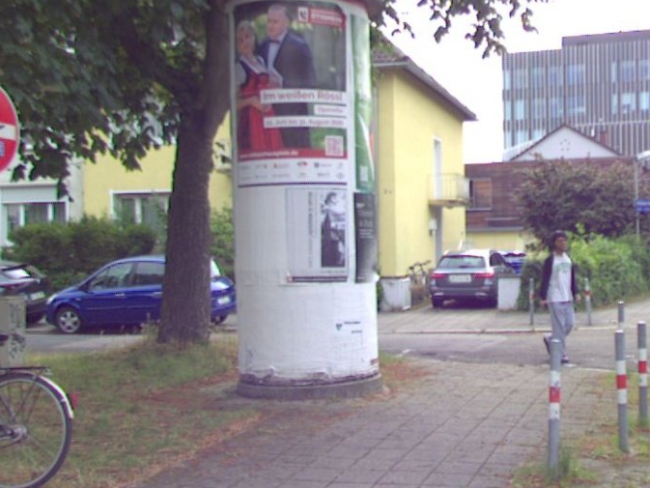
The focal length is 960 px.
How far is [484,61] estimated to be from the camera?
499 inches

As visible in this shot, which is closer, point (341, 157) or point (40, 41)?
point (40, 41)

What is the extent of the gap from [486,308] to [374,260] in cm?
1662

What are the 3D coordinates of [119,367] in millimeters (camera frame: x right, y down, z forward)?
(-2284, 1357, 11274)

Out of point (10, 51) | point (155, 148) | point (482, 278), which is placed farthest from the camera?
point (482, 278)

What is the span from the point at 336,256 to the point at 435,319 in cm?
1392

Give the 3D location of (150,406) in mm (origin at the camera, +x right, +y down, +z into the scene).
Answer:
(-1544, 1425, 8948)

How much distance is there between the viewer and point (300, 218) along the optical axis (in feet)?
29.5

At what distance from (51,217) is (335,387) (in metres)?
24.3

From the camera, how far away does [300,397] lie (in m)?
8.97

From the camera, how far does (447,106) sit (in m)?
35.4

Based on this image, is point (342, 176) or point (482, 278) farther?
point (482, 278)

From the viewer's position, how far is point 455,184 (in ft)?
120

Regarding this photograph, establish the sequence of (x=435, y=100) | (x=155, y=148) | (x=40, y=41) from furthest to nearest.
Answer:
1. (x=435, y=100)
2. (x=155, y=148)
3. (x=40, y=41)

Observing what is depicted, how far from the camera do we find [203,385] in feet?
34.1

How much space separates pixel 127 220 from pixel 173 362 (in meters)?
18.9

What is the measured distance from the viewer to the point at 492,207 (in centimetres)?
5399

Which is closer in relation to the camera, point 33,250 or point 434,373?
point 434,373

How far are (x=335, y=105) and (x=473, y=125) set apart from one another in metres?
29.9

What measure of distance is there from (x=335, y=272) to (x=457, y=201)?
23.2m

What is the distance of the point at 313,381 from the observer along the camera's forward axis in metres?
8.98

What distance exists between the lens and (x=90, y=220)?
3076 centimetres

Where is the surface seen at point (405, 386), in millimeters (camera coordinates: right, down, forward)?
(855, 1457, 10158)
